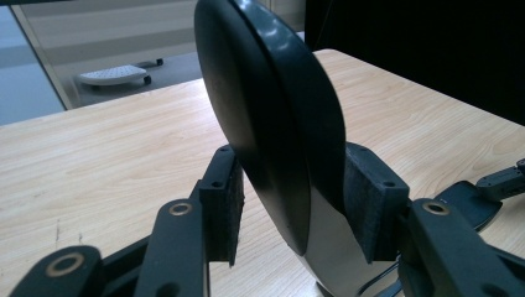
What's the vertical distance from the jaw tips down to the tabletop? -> The drop is 16.6 cm.
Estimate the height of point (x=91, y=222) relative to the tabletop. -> It's 0.0 cm up.
